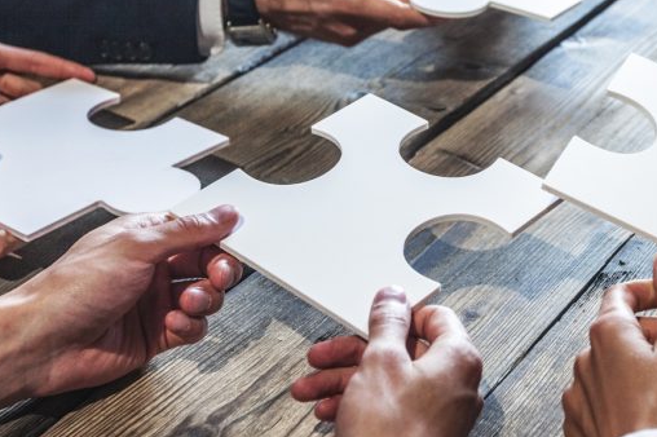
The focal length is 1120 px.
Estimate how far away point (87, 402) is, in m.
0.594
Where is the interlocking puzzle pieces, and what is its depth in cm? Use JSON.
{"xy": [361, 213], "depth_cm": 65.9}
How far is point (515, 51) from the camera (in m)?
0.894
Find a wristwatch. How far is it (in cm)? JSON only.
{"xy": [243, 7], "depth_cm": 86.5}
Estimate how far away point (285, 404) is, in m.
0.591
